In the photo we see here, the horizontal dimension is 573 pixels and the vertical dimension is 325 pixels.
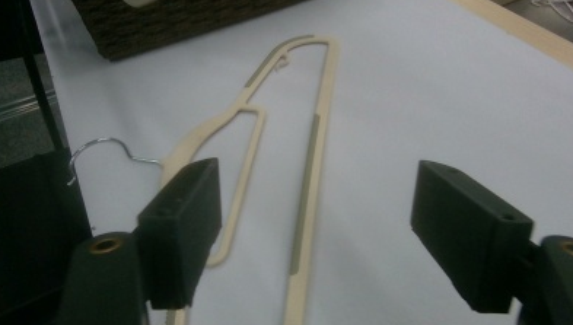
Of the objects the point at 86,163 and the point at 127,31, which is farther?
the point at 127,31

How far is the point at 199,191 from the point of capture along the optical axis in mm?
81

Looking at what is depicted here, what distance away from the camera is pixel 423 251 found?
0.229m

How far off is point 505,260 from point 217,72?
1.050ft

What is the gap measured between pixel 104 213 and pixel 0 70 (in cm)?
150.3

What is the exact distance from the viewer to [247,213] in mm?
245

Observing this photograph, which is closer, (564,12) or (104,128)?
(104,128)

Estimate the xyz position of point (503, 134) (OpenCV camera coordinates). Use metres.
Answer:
(0.203, -0.026, 0.293)

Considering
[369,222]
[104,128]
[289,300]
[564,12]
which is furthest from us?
[564,12]

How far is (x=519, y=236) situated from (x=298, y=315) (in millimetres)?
163

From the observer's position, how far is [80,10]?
0.999ft

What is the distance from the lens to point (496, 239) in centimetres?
6.8

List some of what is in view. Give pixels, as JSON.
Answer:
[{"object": "flat hanger", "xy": [308, 163]}]

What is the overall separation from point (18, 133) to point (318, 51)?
121.9 centimetres

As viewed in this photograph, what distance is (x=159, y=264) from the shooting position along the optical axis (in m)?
0.069

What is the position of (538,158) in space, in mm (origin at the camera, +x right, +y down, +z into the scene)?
(224, -4, 278)

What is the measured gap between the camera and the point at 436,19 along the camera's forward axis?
1.334ft

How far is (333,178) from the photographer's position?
264 millimetres
